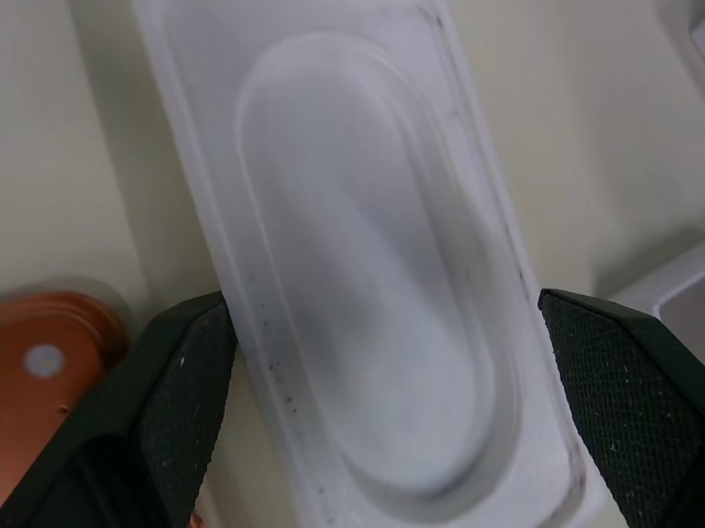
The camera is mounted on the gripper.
Operator: Give a pixel on any tray, and its distance along the optical axis in mm.
Robot: x=364, y=276, 108 mm
